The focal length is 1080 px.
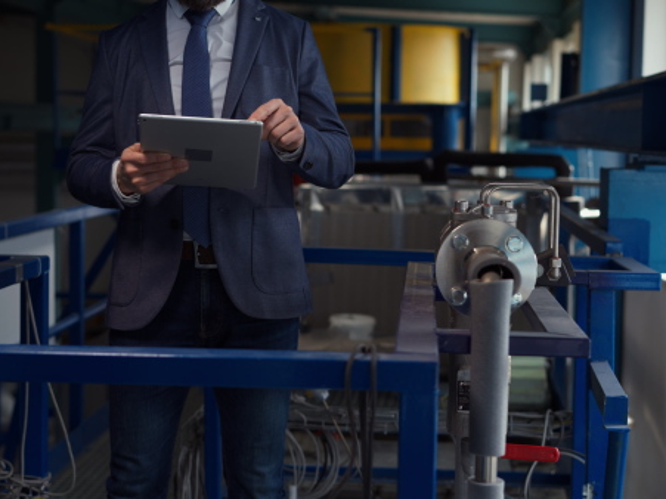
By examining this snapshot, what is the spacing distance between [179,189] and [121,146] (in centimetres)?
17

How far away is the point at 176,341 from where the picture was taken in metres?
2.24

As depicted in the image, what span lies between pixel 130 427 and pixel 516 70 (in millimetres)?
19561

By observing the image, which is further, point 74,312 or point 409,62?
point 409,62

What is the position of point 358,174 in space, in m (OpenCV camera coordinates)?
(0.16, -0.47, 6.77)

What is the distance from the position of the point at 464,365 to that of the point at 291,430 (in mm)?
2048

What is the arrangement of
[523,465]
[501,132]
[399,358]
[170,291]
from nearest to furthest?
[399,358], [170,291], [523,465], [501,132]

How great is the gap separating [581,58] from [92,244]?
11.5 metres

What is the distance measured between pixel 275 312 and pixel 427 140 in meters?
8.58

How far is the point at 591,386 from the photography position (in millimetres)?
2218

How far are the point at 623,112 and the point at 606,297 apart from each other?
5.54 feet

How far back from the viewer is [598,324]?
7.85 ft

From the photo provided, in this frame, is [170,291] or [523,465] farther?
[523,465]

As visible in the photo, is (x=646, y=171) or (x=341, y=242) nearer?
(x=646, y=171)

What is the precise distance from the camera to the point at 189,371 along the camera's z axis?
5.07 feet

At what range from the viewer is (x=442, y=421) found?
402cm

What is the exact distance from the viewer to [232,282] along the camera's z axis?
2193mm

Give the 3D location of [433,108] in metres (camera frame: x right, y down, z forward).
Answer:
(0.89, -1.25, 9.54)

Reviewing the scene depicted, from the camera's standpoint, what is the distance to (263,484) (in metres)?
2.31

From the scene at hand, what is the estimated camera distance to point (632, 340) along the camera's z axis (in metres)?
6.39

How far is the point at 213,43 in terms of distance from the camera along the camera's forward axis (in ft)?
7.58

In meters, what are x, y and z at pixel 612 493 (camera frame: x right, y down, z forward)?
(0.56, 0.49, 2.16)

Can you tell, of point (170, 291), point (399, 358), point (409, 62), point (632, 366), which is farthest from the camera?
point (409, 62)
